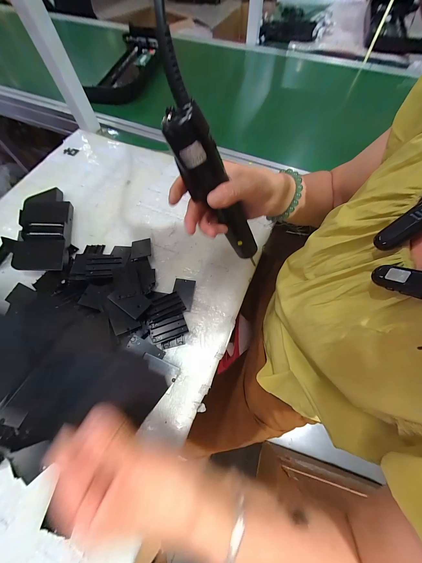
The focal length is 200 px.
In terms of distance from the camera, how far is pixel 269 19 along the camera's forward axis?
2.873 feet

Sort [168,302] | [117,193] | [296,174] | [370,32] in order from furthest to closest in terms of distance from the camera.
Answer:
1. [370,32]
2. [117,193]
3. [168,302]
4. [296,174]

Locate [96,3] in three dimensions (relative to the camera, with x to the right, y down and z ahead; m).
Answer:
(-0.637, -1.550, 1.126)

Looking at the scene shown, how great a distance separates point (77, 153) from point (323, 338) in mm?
672

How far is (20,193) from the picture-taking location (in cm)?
44.7

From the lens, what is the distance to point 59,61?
436mm

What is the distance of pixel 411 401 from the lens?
139 millimetres

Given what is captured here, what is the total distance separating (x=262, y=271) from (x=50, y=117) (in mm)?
816

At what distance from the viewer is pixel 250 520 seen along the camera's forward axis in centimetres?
16.3

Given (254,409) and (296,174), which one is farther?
(254,409)

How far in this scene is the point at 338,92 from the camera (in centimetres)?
76.6

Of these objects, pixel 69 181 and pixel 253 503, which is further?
pixel 69 181

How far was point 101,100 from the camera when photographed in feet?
1.897

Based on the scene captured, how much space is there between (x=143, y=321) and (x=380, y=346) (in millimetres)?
281

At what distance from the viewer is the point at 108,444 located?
149 millimetres

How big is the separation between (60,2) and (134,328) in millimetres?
1885

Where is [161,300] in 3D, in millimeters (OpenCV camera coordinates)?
(-80, 31, 325)

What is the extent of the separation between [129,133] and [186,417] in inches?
27.56

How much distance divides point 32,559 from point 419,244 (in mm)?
494

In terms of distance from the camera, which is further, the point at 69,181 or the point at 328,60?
the point at 328,60

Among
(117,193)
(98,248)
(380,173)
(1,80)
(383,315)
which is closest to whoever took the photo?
(383,315)

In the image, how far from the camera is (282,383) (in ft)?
1.168

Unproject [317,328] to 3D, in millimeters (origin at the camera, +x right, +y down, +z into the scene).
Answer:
(114, 51, 216)
